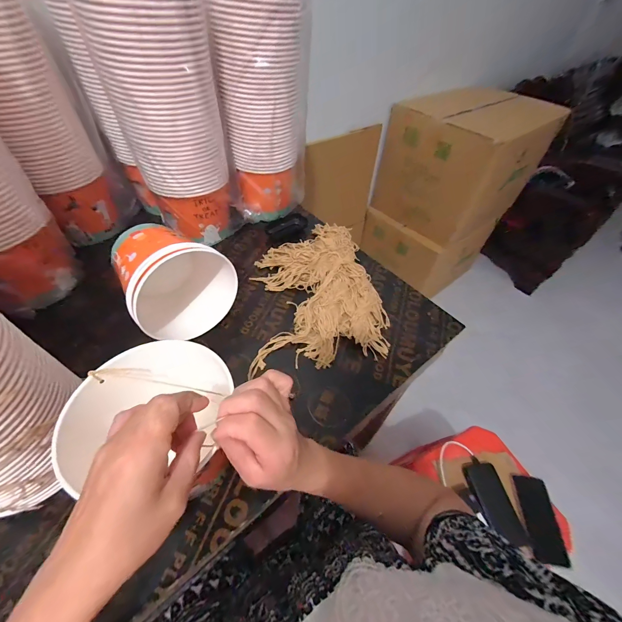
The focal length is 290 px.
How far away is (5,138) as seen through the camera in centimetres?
44.2

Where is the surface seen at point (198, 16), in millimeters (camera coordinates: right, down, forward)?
(-163, -429, 416)

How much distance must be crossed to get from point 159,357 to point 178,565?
0.231m

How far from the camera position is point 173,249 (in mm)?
420

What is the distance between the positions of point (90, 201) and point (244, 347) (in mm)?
462

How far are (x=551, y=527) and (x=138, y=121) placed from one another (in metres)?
1.122

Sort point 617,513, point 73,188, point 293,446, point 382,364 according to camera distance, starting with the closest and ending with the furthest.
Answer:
point 293,446 < point 382,364 < point 73,188 < point 617,513

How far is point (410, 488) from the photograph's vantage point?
36.0 centimetres

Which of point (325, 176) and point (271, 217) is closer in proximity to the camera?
point (271, 217)

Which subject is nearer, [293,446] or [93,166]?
[293,446]

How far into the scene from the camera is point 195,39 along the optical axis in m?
0.418

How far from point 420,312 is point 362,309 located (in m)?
0.142

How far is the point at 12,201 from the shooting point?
42.1cm

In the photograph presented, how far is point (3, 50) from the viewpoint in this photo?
411 mm

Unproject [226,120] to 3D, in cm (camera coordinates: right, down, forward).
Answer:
(-17.3, -39.0, 58.6)

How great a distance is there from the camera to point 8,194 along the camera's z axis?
0.416 meters

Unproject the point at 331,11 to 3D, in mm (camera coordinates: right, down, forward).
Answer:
(89, -1314, 1253)

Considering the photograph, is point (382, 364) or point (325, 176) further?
point (325, 176)

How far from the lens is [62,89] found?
1.630 ft

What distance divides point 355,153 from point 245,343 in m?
1.283

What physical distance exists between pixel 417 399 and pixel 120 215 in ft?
4.781

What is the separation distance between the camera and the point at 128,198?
0.699m

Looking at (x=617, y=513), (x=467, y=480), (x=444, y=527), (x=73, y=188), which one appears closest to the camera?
(x=444, y=527)
